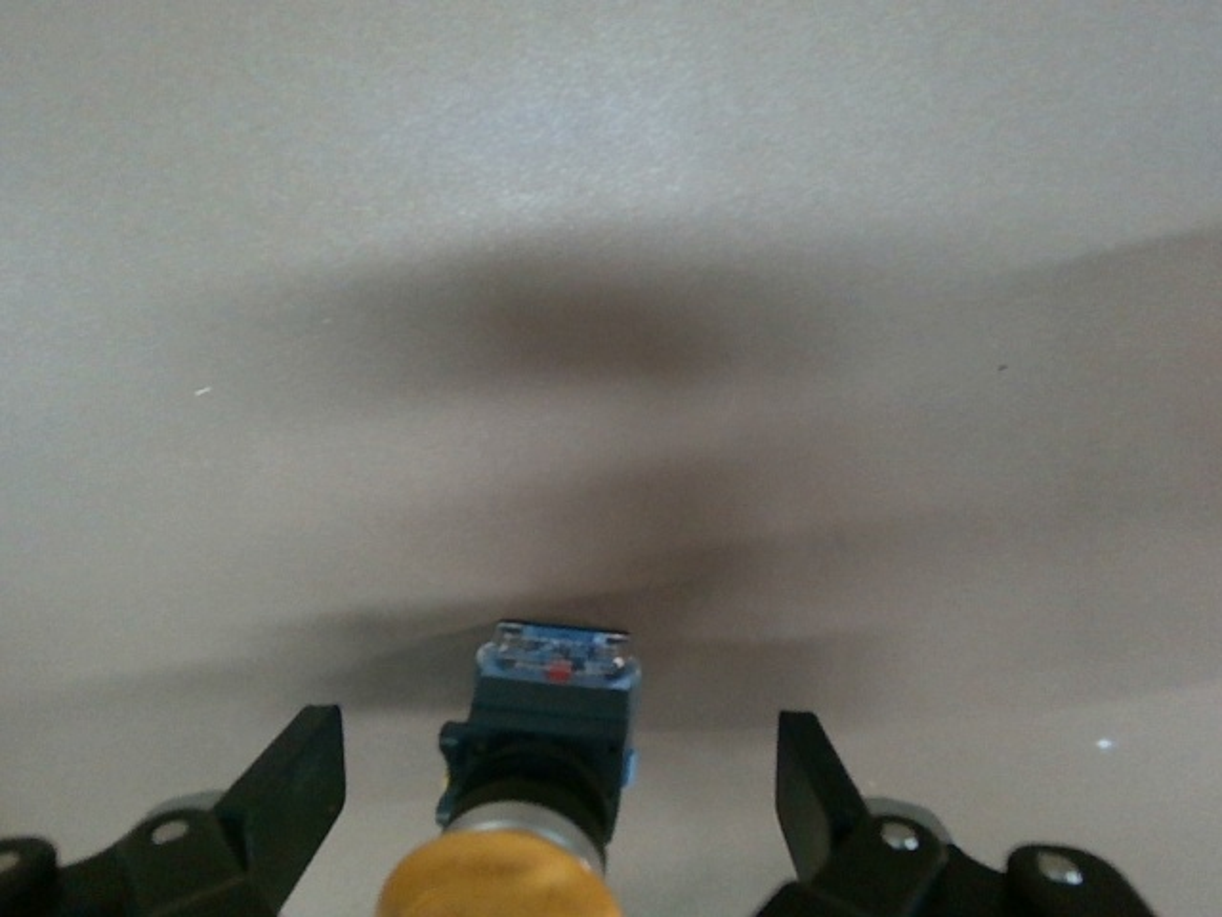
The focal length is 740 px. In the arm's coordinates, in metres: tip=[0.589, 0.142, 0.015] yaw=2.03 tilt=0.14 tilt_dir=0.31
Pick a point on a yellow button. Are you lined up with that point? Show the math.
Yellow button: pixel (501, 885)
Spot straight below the gripper: (573, 677)
Gap right in the image: about -0.005 m
Gap up in the image: about 0.012 m (measured in the arm's xy plane; from this camera angle, the point appears below the landing spot)
Image right, in the arm's axes = (cos(yaw), sin(yaw)) = (cos(2.03), sin(2.03)) = (-0.443, 0.896)
Image up, in the arm's axes = (-sin(yaw), cos(yaw)) = (-0.896, -0.443)
Move = gap right * image right + gap up * image up = -0.005 * (-0.443, 0.896) + 0.012 * (-0.896, -0.443) = (-0.009, -0.010) m
Goal = tip + move = (0.589, 0.142) + (-0.009, -0.010) = (0.580, 0.132) m
Length of the move = sqrt((-0.009)^2 + (-0.010)^2) = 0.013 m
Lined up (within 0.02 m)? 0.013 < 0.02, so yes
